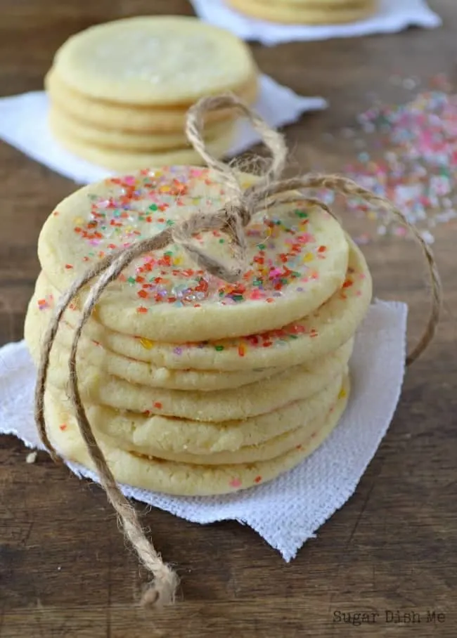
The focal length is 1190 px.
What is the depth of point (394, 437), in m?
0.316
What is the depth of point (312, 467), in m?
0.303
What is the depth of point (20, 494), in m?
0.294
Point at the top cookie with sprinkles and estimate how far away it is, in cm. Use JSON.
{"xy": [173, 278], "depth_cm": 28.1}
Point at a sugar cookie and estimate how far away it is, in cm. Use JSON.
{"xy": [243, 347], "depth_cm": 27.2}
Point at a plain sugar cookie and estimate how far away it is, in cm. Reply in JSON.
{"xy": [180, 471], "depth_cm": 29.0}
